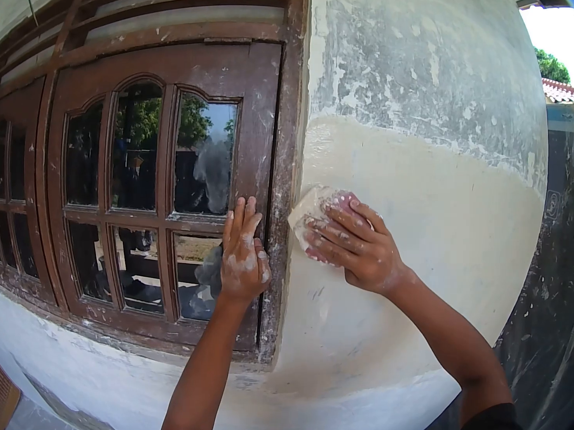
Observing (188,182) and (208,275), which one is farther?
(208,275)

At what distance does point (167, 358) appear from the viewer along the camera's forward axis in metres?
0.421

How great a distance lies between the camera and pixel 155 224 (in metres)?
0.379

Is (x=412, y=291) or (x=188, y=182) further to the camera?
(x=188, y=182)

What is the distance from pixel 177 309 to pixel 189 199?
0.233 meters

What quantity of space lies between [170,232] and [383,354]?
21.20 inches

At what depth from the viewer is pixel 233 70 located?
0.335 meters

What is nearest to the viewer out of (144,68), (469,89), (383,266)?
(383,266)

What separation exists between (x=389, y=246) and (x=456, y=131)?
11.83 inches

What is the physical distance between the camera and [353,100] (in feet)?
1.090

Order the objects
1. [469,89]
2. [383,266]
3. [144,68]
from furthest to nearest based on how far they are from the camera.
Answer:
[469,89], [144,68], [383,266]

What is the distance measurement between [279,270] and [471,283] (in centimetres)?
49.0

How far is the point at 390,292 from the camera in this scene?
0.988 ft

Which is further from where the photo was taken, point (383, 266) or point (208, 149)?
point (208, 149)

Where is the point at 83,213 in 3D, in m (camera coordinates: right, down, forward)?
(-0.407, -0.003, 0.350)

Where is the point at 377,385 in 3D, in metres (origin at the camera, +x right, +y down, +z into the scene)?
(0.255, 0.458, 0.492)

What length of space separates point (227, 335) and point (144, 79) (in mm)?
469

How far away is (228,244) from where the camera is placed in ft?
1.219

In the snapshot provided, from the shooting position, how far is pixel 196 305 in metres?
0.434

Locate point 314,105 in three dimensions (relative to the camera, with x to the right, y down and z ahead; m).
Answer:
(0.043, -0.163, 0.330)

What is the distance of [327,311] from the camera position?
411 millimetres

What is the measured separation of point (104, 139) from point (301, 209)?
380 mm

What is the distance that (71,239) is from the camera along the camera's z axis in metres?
0.368
